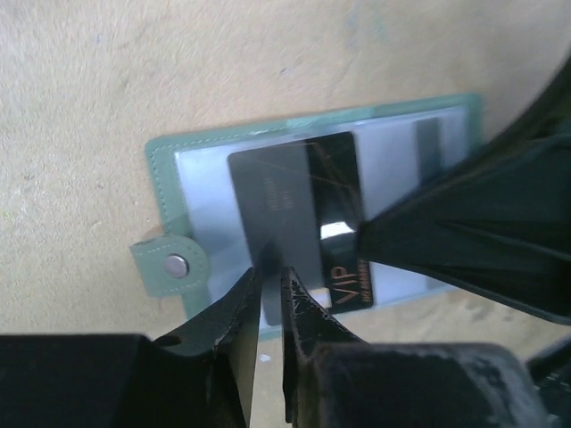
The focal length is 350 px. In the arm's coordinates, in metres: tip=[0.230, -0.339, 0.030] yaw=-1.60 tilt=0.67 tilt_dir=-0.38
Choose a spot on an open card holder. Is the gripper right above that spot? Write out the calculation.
Open card holder: at (165, 165)
Where the gripper would land: (265, 266)
Gap right in the picture ≈ -0.041 m
Gap up in the picture ≈ 0.046 m
Picture right, in the arm's axes = (cos(yaw), sin(yaw)) = (cos(-1.60), sin(-1.60)) = (-0.029, -1.000)
Picture up, in the arm's axes = (-sin(yaw), cos(yaw)) = (1.000, -0.029)
Move = gap right * picture right + gap up * picture up = -0.041 * (-0.029, -1.000) + 0.046 * (1.000, -0.029) = (0.047, 0.040) m
New position = tip + move = (0.230, -0.339) + (0.047, 0.040) = (0.277, -0.299) m
Length of the move = sqrt(0.047^2 + 0.040^2) = 0.062 m
Lined up (within 0.02 m)? 0.062 >= 0.02, so no
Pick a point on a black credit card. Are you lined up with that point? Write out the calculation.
Black credit card: at (294, 201)
Where the gripper would land: (265, 266)
Gap right in the picture ≈ 0.013 m
Gap up in the picture ≈ 0.029 m
Picture right, in the arm's axes = (cos(yaw), sin(yaw)) = (cos(-1.60), sin(-1.60)) = (-0.029, -1.000)
Picture up, in the arm's axes = (-sin(yaw), cos(yaw)) = (1.000, -0.029)
Move = gap right * picture right + gap up * picture up = 0.013 * (-0.029, -1.000) + 0.029 * (1.000, -0.029) = (0.029, -0.014) m
New position = tip + move = (0.230, -0.339) + (0.029, -0.014) = (0.259, -0.353) m
Length of the move = sqrt(0.029^2 + (-0.014)^2) = 0.032 m
Lined up (within 0.02 m)? 0.032 >= 0.02, so no
